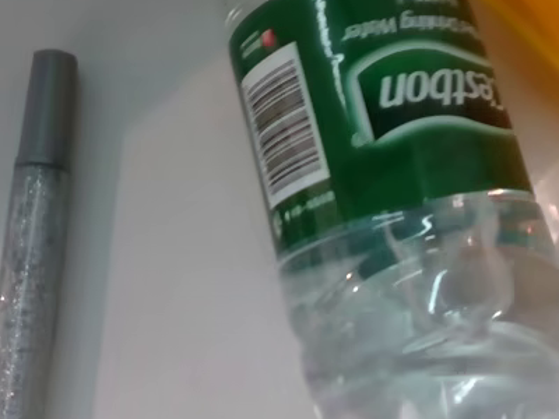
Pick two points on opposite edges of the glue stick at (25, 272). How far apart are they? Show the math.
Real size ≈ 1.5 cm
Endpoints: (0, 269), (62, 278)
Apparent size = sqrt((62 - 0)^2 + (278 - 269)^2) = 63 px
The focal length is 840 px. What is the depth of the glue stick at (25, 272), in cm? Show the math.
Depth = focal length * real size / apparent size = 840 * 1.5 / 63 = 20.0 cm
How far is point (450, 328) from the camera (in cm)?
16.2
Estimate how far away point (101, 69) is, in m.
0.239
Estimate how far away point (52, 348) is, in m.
0.211
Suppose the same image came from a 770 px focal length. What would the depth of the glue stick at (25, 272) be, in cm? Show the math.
Depth = focal length * real size / apparent size = 770 * 1.5 / 63 = 18.3 cm
